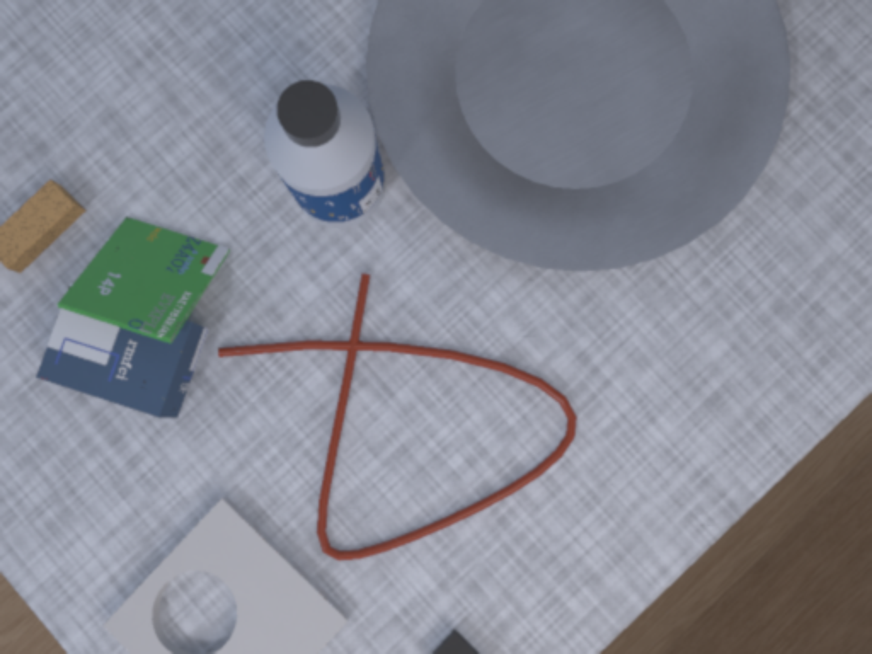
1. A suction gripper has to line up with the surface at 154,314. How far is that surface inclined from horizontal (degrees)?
35 deg
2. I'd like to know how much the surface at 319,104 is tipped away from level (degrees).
0 deg
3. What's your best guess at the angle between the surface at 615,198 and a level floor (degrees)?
17 deg
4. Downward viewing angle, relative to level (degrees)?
83 deg
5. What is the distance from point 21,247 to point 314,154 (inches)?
8.4 inches
